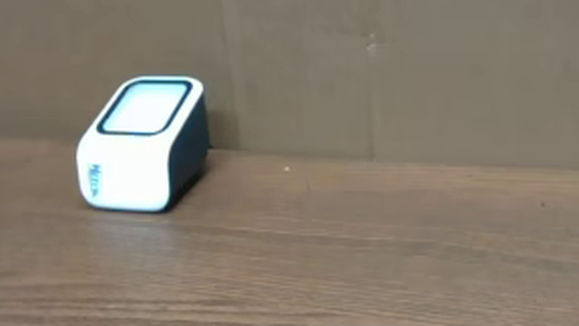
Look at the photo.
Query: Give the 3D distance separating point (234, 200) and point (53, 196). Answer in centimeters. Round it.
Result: 18
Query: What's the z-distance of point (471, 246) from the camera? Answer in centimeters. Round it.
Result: 48
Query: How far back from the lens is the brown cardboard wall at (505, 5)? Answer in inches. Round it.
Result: 22
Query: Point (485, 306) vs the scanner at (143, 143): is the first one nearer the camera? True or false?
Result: true
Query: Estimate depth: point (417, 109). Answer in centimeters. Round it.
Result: 62
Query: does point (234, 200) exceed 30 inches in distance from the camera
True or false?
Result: false
